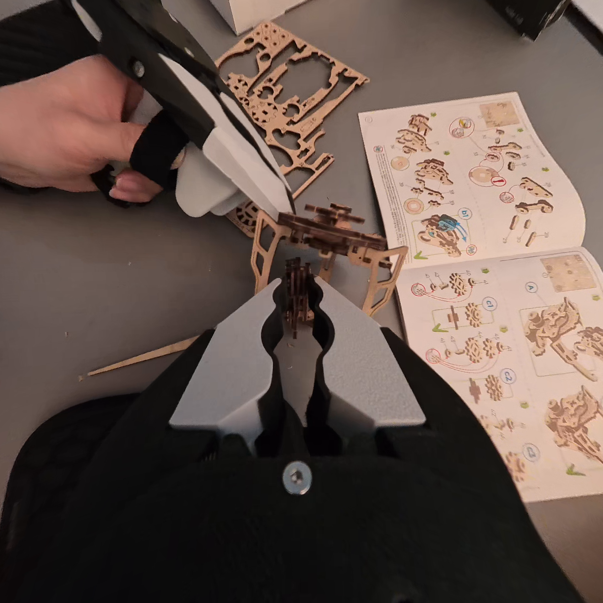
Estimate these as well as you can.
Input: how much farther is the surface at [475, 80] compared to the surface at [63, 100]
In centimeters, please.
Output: 8.9 cm.
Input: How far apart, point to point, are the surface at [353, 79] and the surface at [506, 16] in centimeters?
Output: 16.0 cm.
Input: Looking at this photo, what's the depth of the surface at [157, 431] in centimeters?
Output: 6.2 cm.
